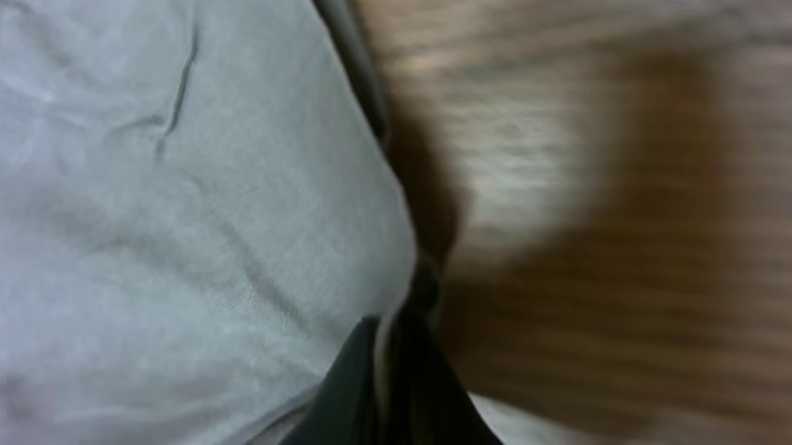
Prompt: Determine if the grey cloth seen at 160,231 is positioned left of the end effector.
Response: yes

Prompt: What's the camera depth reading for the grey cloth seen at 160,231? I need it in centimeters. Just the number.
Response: 12.4

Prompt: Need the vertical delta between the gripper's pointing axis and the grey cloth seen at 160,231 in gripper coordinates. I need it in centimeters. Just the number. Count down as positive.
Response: -0.6

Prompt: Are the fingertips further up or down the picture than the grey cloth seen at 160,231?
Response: down

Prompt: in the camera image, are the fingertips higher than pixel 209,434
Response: yes

